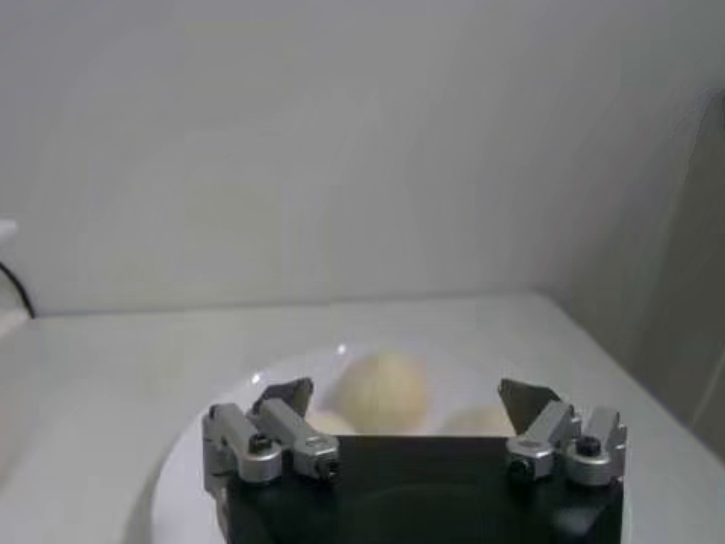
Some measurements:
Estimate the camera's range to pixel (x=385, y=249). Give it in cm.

64.8 centimeters.

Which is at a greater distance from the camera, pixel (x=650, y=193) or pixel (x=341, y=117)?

Pixel (x=650, y=193).

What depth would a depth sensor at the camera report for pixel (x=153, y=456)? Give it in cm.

42.0 centimeters.

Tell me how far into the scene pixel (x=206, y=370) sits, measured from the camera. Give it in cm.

53.8 centimeters.

